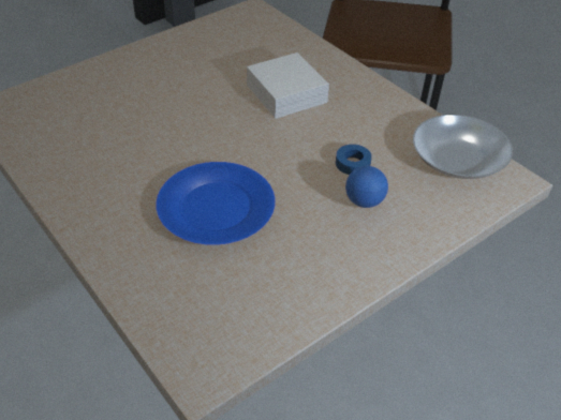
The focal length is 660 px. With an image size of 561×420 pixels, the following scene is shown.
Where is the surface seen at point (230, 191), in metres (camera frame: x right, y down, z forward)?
(-0.083, -0.031, 1.079)

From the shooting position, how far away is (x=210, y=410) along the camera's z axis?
80.7 cm

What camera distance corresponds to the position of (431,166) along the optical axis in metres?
1.095

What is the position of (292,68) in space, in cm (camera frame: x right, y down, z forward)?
(2.2, -27.1, 126.7)

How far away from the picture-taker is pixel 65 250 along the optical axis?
38.71 inches

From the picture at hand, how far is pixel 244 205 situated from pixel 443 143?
382 mm

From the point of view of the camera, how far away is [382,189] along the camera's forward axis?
3.365 ft

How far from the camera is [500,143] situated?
1.150 metres

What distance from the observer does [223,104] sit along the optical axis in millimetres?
1253

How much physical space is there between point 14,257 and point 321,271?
152.8 centimetres

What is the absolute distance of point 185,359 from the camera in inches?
33.69

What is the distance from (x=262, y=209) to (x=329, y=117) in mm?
284

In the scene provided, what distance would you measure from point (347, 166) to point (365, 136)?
0.111 m

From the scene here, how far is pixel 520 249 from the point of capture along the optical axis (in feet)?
7.405

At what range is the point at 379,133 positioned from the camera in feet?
3.942

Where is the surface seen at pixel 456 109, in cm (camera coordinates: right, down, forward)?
(73.2, -41.8, 280.3)

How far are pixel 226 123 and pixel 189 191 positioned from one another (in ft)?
0.636

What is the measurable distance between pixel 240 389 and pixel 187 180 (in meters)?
0.391
